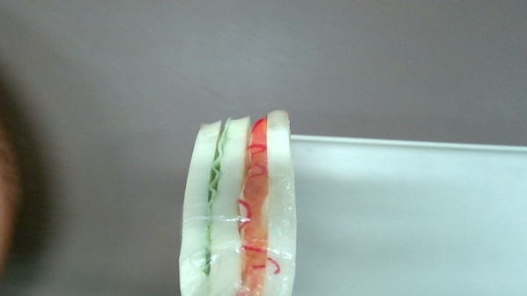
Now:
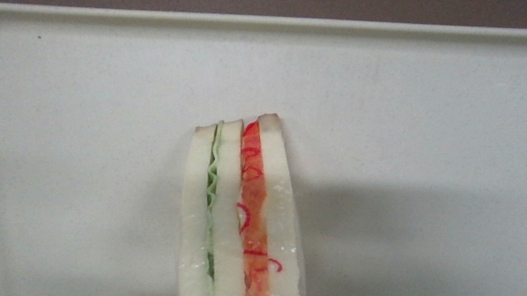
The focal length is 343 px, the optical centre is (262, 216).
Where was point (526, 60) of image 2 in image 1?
out of view
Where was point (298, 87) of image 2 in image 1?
[472, 180]
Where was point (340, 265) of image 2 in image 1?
[486, 291]
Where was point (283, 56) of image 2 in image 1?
[465, 161]
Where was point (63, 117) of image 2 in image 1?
[316, 198]
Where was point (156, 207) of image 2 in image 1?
[369, 254]
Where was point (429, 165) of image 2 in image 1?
out of view
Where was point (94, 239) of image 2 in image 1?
[323, 275]
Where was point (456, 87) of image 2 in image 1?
out of view
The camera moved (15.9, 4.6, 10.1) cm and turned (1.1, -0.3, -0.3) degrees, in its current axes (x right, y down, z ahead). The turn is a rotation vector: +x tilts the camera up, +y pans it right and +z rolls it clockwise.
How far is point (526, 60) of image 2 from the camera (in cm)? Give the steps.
Same point in image 1: out of view, so can't triangulate
Estimated depth: about 17.9 cm
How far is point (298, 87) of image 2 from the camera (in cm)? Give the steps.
Same point in image 1: (472, 180)
Lens distortion: small
Without the rotation = (472, 180) rotated by (-1.1, 0.3, 0.3) degrees = (474, 188)
Parallax in x = 474 - 298 = 176 px
Pixels from centre = 474 - 262 = 212 px
Depth = (focal length * move right - pixels from centre * move ahead) / parallax = (343 * 15.9 - 212 * 10.1) / 176 = (5453.7 - 2141.2) / 176 = 3312.5 / 176 = 18.8 cm
